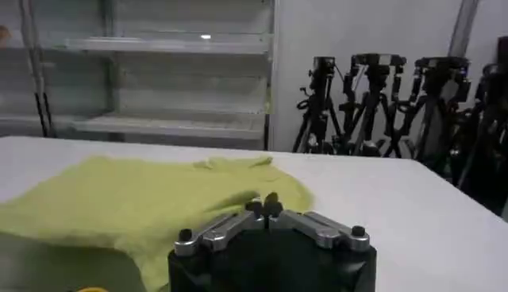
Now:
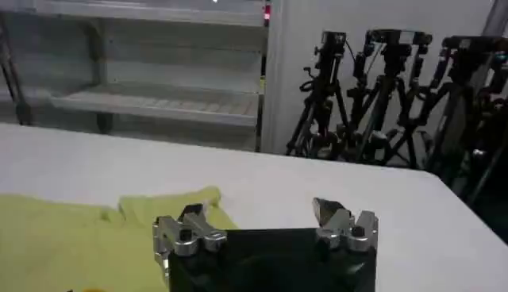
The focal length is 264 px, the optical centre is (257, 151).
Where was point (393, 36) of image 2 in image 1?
[373, 59]
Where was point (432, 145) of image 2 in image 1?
[416, 149]
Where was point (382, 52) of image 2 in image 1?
[365, 73]
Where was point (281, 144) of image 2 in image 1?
hidden
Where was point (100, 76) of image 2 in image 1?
[113, 103]
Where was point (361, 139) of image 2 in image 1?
[354, 148]
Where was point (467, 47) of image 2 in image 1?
[435, 66]
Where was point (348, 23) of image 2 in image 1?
[333, 50]
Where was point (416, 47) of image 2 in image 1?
[393, 67]
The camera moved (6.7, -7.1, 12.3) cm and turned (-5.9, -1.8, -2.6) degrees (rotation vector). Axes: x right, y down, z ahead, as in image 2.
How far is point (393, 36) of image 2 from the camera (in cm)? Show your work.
Match in image 1: (373, 59)
Lens distortion: small
Corrected for the turn = (373, 59) rotated by (5.9, 1.8, 2.6) degrees = (393, 32)
Disparity in y = 32 − 36 = -4 px, too small to triangulate
Depth by eye ≈ 99.3 cm
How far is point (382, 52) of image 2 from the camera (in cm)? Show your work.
Match in image 1: (365, 73)
Lens distortion: small
Corrected for the turn = (365, 73) rotated by (5.9, 1.8, 2.6) degrees = (383, 47)
Disparity in y = 47 − 52 = -5 px, too small to triangulate
Depth by eye ≈ 106.6 cm
